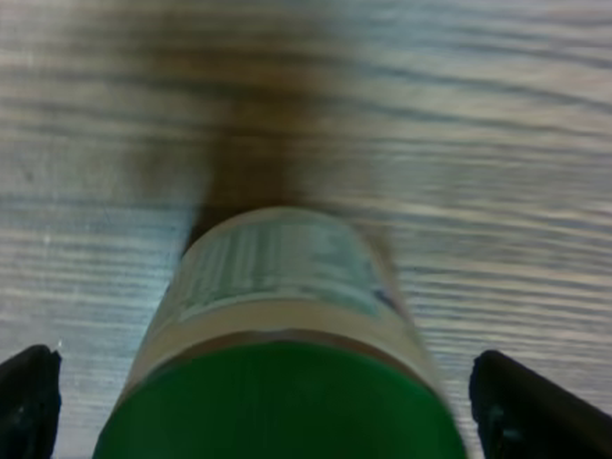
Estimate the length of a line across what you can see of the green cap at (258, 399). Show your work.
Physical size ~ 4.7 cm
Edges: (125, 399), (438, 399)
Size in pixels = 438 - 125 = 313 px
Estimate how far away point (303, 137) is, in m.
0.12
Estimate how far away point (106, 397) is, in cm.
15.3
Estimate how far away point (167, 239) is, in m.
0.13
